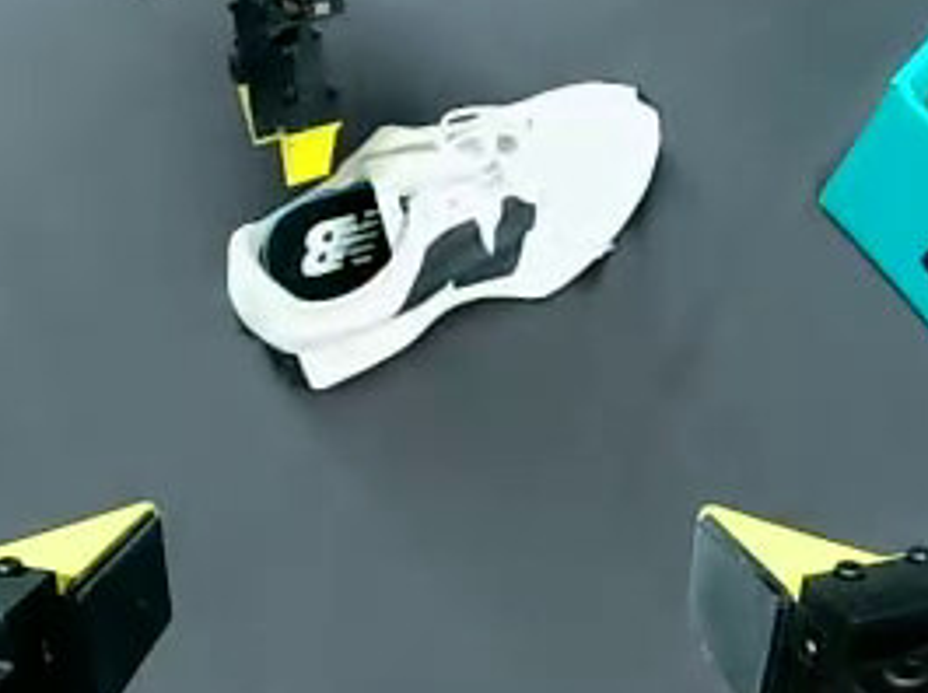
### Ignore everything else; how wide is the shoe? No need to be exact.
Approximately 112 mm.

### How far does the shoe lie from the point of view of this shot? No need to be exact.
Approximately 395 mm.

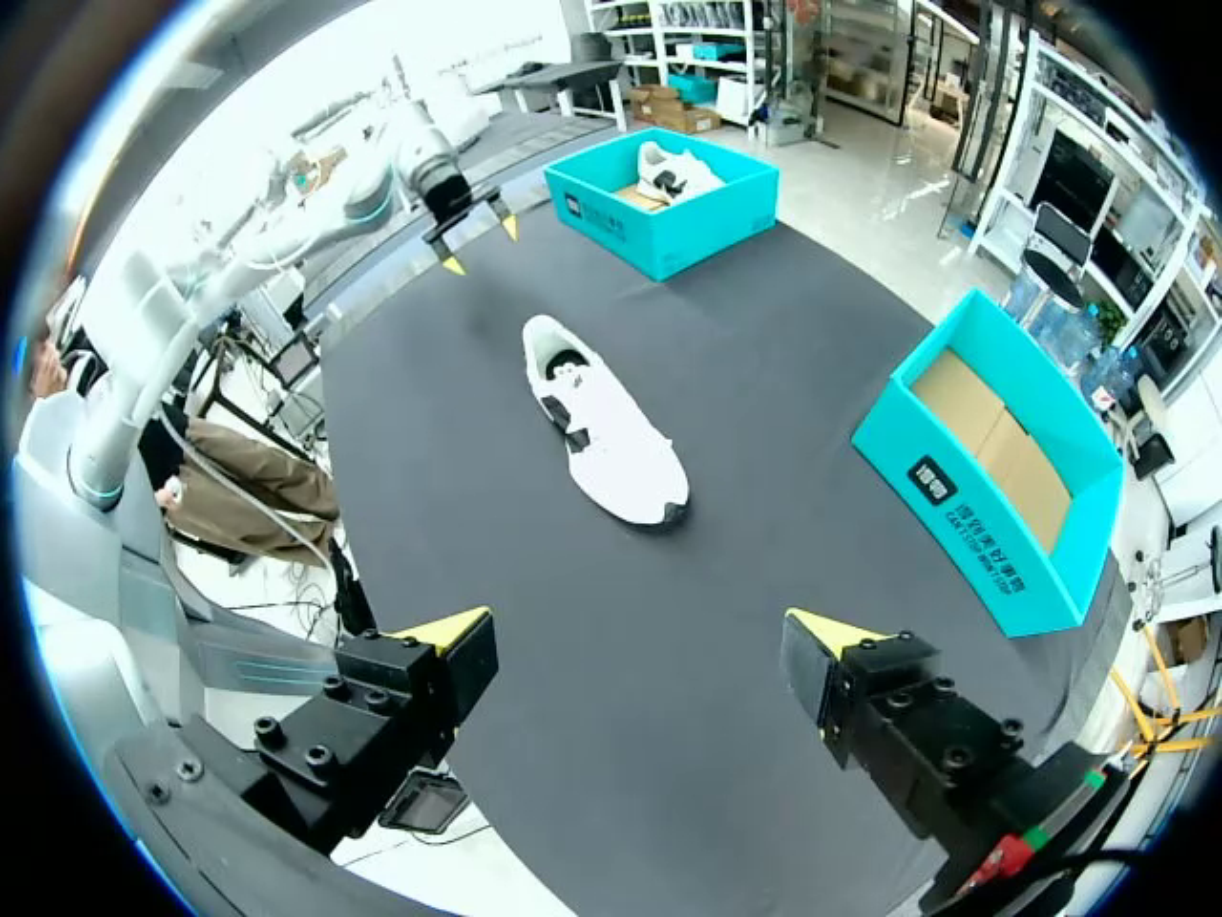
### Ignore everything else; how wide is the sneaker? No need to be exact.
Approximately 96 mm.

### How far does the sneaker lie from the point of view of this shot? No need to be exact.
Approximately 444 mm.

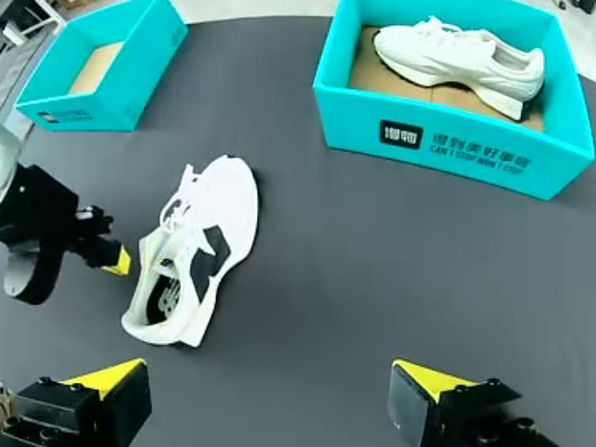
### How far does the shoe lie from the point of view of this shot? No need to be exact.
Approximately 430 mm.

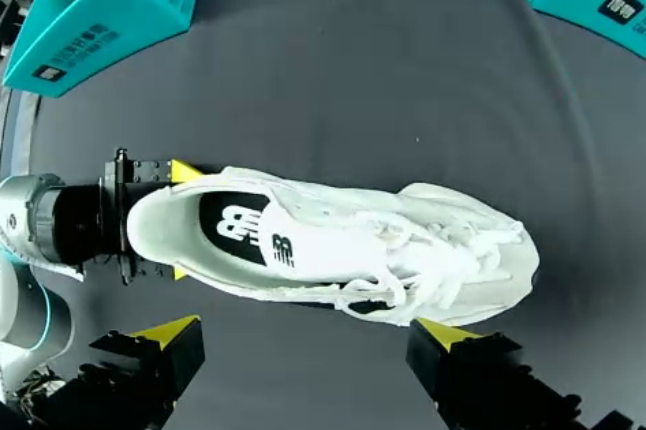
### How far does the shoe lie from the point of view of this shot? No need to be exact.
Approximately 149 mm.

